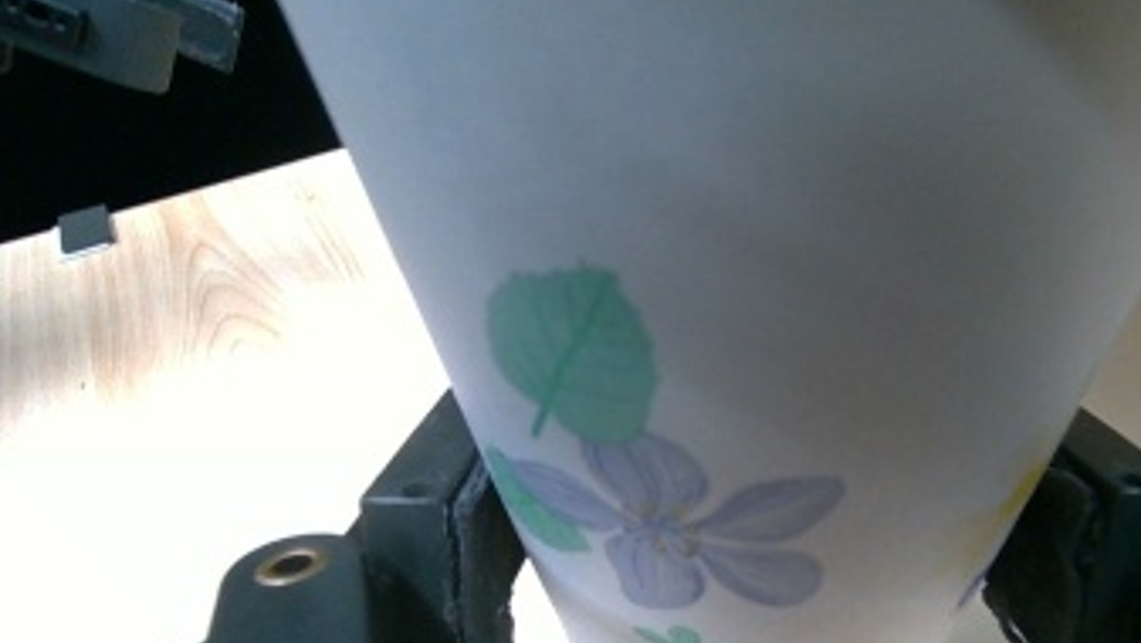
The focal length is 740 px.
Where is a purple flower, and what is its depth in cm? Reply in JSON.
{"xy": [672, 546], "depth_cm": 5.9}
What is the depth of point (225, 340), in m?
0.270
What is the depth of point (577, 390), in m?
0.050
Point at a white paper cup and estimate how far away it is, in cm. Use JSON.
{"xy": [783, 187], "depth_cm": 3.7}
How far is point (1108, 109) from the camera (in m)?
0.035
